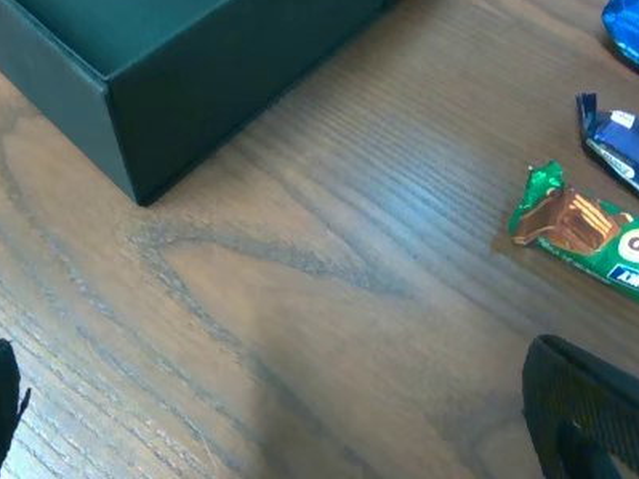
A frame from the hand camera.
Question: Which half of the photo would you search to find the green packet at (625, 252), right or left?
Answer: right

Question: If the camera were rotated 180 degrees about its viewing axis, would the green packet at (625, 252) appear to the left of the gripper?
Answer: yes

